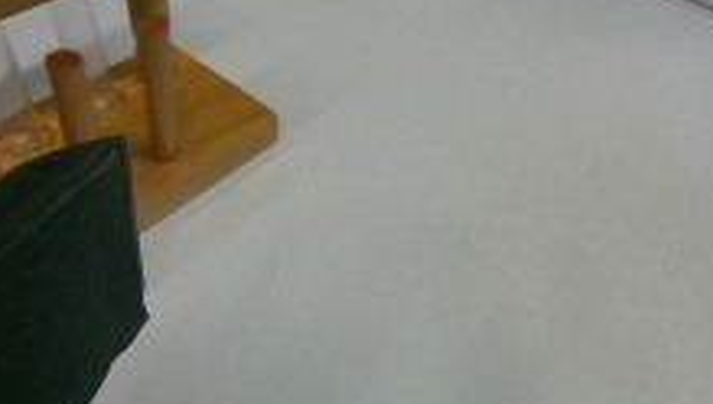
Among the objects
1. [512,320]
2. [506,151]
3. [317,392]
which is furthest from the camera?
[506,151]

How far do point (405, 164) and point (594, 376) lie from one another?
108 millimetres

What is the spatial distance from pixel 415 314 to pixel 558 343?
48 mm

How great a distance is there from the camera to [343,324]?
0.767 feet

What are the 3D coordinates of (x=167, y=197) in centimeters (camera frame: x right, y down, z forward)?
(-6.5, -0.2, 25.3)

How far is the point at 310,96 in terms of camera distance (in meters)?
0.310

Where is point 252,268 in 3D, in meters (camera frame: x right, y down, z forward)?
(-0.035, 0.022, 0.246)

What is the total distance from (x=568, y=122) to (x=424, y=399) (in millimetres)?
152

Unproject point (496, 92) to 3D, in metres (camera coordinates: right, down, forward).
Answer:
(0.065, -0.051, 0.322)

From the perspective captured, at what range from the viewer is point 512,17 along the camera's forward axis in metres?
0.367

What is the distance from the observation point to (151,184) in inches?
9.84

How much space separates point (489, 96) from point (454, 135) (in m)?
0.035

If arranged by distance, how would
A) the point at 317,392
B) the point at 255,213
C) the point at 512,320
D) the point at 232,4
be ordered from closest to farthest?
the point at 317,392, the point at 512,320, the point at 255,213, the point at 232,4

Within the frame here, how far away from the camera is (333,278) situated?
24.5 cm

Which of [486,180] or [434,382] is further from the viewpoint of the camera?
[486,180]

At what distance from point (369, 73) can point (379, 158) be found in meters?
0.056

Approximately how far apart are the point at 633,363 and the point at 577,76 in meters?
0.157

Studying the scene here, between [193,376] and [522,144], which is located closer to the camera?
[193,376]

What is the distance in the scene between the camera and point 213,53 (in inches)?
12.81

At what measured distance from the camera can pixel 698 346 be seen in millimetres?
236

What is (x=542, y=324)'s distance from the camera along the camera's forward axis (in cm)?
23.9

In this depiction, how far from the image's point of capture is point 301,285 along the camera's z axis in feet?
0.798
